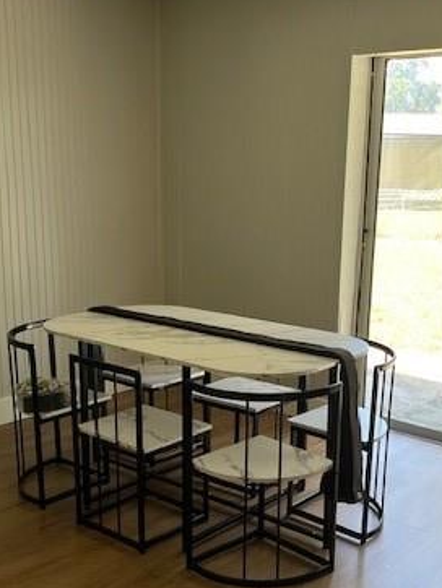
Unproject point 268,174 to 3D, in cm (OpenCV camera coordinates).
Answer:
(28, -70, 451)

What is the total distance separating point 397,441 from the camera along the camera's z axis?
408 cm

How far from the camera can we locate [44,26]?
4297 mm

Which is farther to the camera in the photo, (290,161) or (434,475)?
(290,161)

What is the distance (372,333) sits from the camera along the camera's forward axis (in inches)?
171

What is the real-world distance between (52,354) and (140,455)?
0.93 m

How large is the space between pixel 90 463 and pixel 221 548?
887 millimetres

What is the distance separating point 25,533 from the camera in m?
3.03

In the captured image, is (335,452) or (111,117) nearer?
(335,452)

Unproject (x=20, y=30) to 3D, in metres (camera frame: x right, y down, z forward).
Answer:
(-1.08, -1.42, 4.19)

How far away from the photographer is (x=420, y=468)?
3697 millimetres

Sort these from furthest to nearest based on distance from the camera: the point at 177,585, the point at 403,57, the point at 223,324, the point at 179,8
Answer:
the point at 179,8 → the point at 403,57 → the point at 223,324 → the point at 177,585

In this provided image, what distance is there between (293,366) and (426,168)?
5.96 ft

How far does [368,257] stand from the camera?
431 cm

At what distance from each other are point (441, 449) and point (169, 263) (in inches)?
85.3

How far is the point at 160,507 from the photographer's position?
3.27m

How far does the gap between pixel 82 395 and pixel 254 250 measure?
1.66 m

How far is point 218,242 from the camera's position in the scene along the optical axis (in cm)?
481

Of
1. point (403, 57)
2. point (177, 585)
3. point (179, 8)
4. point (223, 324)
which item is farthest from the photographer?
point (179, 8)

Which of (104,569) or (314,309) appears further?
(314,309)

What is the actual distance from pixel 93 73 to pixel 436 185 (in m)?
2.11

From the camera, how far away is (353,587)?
2.65 m

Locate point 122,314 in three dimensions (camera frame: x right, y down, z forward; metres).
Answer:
(-0.46, 0.10, 3.57)
